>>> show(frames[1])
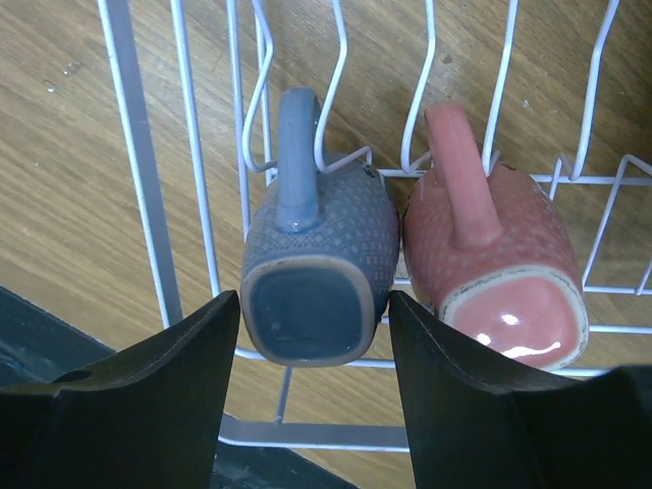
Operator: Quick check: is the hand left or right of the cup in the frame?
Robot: Left.
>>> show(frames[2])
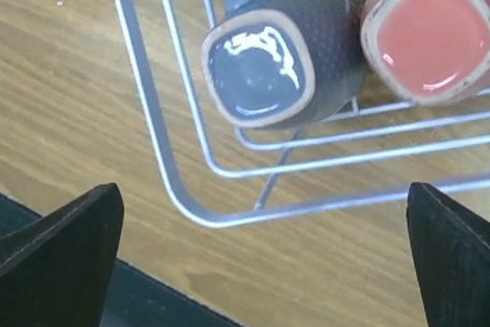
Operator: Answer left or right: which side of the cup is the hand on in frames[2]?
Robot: Left.
